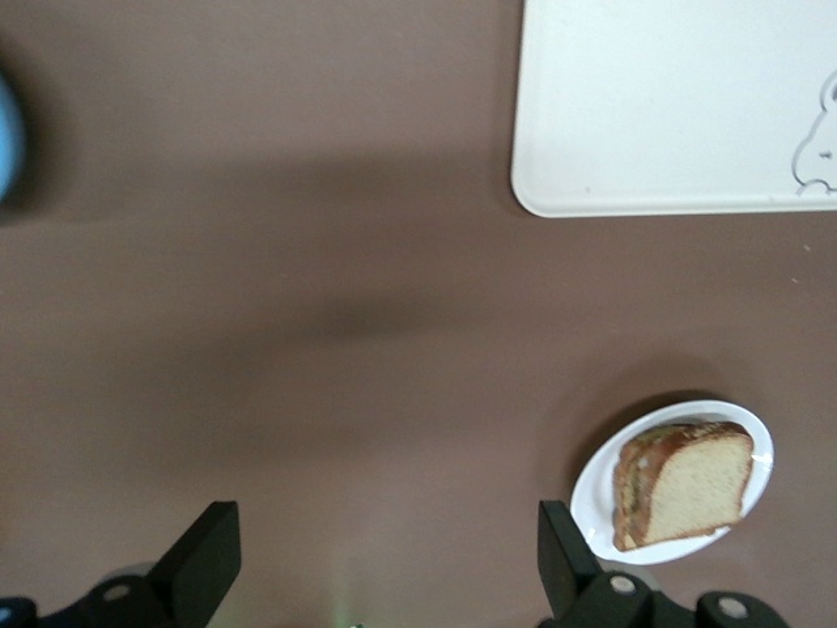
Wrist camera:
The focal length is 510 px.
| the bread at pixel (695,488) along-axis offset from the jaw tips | 32cm. |
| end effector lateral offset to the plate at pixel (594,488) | Right: 19cm. |
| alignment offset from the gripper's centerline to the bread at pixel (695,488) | Right: 28cm; down: 13cm. |
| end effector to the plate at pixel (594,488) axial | 36cm. |
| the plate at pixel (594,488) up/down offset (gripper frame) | Down: 15cm. |
